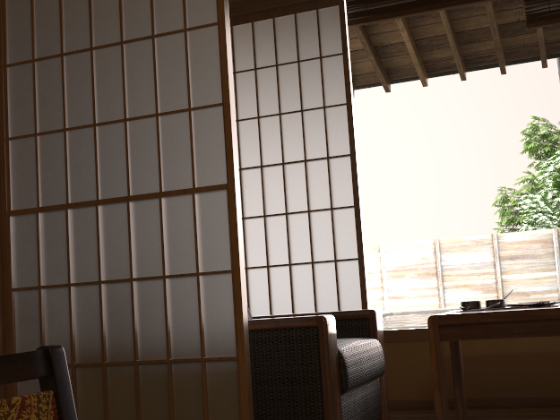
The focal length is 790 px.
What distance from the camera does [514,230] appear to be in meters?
18.9

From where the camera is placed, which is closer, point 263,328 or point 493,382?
point 263,328

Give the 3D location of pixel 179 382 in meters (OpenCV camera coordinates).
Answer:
(-0.72, 1.24, 5.71)

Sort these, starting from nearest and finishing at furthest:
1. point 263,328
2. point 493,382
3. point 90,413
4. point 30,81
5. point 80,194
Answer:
point 263,328, point 493,382, point 90,413, point 80,194, point 30,81

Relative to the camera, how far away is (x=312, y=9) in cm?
451

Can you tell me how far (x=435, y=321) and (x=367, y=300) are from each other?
1.27 meters

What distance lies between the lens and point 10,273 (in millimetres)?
3059

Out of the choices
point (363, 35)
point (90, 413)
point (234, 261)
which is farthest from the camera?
point (90, 413)

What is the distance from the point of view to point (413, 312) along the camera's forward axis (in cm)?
957

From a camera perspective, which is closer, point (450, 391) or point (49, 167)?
point (450, 391)

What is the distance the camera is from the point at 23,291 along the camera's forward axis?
21.7 feet

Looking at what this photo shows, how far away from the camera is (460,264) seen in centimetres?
1008

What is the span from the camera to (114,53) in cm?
671

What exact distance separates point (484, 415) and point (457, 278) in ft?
21.3

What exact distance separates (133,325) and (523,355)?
2071 mm

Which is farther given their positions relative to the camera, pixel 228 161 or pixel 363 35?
pixel 363 35

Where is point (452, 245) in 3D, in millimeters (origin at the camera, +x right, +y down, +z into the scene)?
(2213, 459, 10134)

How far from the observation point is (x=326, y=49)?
933 centimetres

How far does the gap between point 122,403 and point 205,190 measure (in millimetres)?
3503

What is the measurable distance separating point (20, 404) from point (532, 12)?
3703 millimetres

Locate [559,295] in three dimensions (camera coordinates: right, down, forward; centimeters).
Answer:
(339, 103, 959)

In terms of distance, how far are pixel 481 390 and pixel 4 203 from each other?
2.46 meters

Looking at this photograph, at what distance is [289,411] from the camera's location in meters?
2.95
